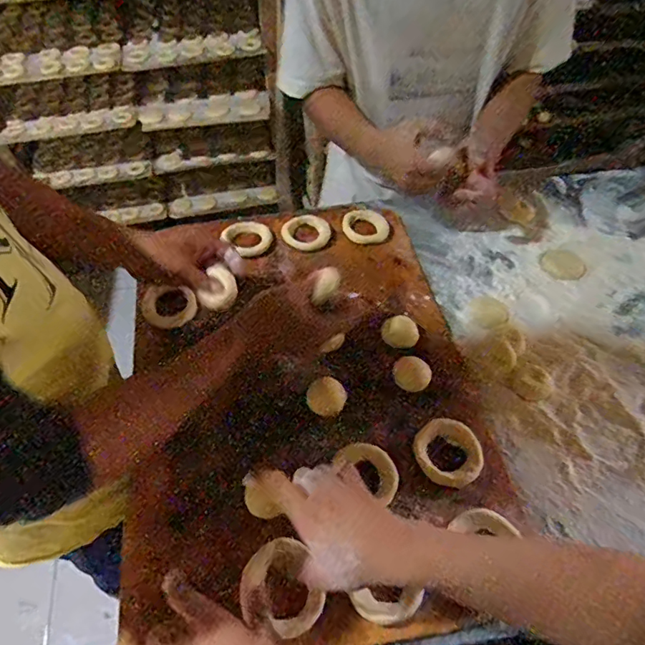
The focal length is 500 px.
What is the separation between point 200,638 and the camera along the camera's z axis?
1.340ft

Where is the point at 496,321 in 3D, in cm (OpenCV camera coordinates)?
(24.0, -0.2, 69.7)

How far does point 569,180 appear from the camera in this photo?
0.904 metres

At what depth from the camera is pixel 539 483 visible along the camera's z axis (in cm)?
57.0

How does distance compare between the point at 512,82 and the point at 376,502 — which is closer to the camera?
the point at 376,502

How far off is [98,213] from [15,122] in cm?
38.2

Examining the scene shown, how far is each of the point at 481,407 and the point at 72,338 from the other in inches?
18.76

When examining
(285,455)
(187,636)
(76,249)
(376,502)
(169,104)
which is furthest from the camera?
(76,249)

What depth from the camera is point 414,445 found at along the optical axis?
58.2 cm

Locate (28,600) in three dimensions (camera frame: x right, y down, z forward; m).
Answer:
(-0.823, 0.773, 1.379)

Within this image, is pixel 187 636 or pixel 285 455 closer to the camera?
pixel 187 636

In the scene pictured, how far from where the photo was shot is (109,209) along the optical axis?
1.784m

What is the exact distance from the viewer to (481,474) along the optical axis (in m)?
0.559

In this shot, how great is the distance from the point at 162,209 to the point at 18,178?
480mm

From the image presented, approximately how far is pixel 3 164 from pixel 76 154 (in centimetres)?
23.2

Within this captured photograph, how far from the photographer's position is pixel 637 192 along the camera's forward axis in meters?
0.904

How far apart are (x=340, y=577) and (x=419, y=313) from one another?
0.387m

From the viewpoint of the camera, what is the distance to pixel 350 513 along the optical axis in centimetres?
45.4

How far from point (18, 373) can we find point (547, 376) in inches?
23.49

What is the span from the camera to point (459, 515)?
53.5cm

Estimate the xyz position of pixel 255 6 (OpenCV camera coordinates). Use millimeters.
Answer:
(-198, -920, 1401)

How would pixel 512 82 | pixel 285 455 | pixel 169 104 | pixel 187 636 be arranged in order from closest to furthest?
pixel 187 636
pixel 285 455
pixel 512 82
pixel 169 104
